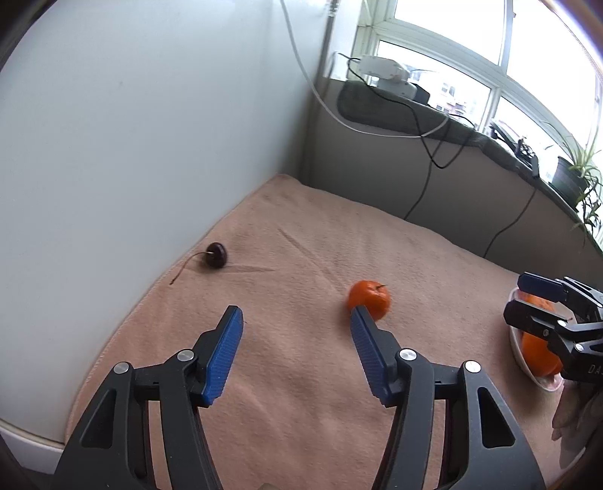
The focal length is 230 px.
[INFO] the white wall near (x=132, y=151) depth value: 112 mm
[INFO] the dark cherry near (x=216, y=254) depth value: 216 mm
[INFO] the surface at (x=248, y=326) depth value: 182 mm
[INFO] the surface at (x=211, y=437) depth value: 110 mm
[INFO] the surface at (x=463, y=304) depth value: 235 mm
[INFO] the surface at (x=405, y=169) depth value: 417 mm
